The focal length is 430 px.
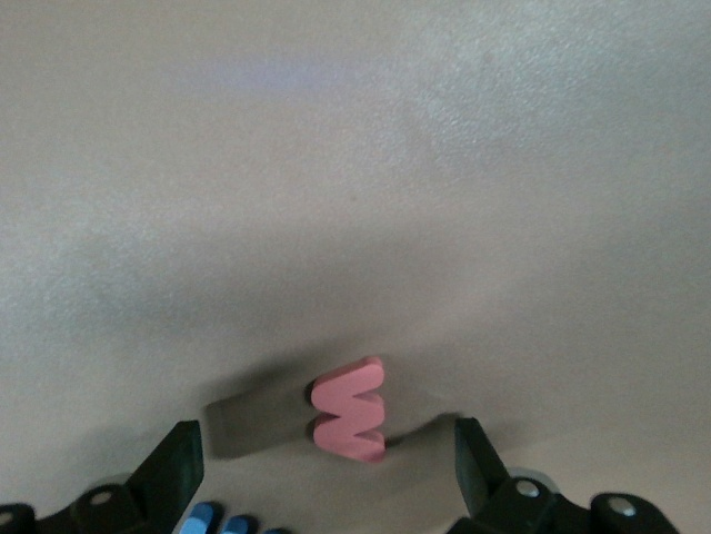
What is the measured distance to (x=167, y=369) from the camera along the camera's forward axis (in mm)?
148

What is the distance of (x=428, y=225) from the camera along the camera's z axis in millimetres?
139

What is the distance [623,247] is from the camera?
140 millimetres

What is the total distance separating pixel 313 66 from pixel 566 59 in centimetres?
7.8

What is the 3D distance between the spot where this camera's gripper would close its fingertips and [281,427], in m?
0.02

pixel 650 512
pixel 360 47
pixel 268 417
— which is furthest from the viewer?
pixel 268 417

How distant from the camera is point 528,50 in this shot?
0.13 metres

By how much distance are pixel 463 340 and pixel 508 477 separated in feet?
0.15

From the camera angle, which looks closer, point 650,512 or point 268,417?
point 650,512

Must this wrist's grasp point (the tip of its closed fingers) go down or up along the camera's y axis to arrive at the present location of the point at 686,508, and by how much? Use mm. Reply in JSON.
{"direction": "down", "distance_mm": 28}

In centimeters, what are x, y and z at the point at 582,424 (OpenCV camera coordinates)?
(7.9, 5.5, 15.0)

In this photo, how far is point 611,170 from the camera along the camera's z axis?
13.6 cm

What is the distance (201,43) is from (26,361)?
12.3 centimetres

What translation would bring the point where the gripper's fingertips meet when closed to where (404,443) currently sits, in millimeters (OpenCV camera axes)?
(28, 2, -12)

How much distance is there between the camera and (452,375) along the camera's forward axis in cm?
14.8

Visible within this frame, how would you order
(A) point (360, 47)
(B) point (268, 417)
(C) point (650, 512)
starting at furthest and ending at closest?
(B) point (268, 417) → (A) point (360, 47) → (C) point (650, 512)

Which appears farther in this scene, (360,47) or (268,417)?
(268,417)

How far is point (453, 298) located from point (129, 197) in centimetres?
11.1

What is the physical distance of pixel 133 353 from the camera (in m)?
0.15

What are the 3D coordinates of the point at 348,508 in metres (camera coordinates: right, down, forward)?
(-0.004, 0.088, 0.157)

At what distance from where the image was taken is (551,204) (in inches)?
5.44

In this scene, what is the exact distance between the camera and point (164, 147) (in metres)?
0.14

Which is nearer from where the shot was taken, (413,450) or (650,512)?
(650,512)

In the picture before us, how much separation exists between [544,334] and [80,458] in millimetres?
170

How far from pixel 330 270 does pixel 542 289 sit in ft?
0.23

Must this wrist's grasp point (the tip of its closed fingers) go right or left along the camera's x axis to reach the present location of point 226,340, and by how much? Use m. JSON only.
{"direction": "left", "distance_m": 0.034}

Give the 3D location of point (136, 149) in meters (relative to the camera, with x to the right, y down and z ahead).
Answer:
(-0.071, -0.038, 0.136)
